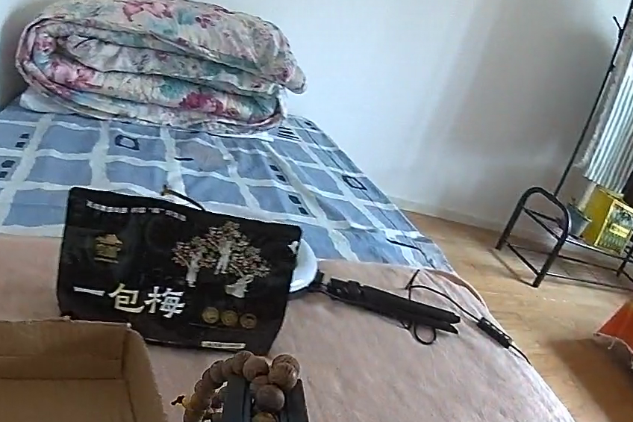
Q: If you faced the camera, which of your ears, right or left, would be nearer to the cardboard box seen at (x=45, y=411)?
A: Right
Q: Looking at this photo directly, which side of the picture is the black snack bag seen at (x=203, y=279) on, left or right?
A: Left
